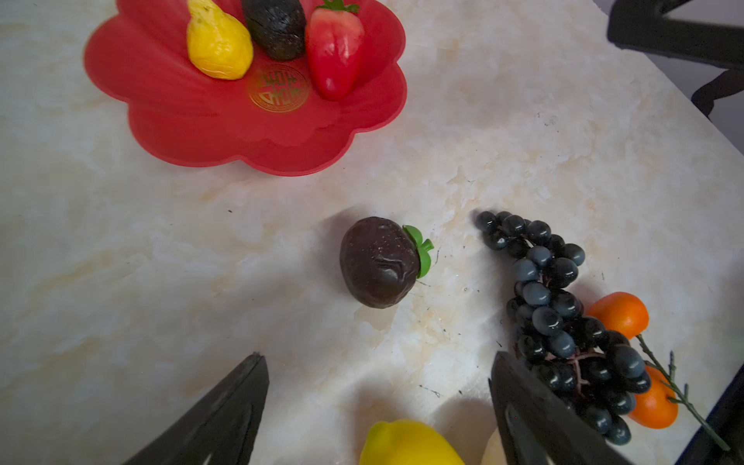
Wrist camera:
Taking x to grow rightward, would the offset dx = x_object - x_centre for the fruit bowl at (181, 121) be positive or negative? negative
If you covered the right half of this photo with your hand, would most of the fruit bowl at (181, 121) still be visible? yes
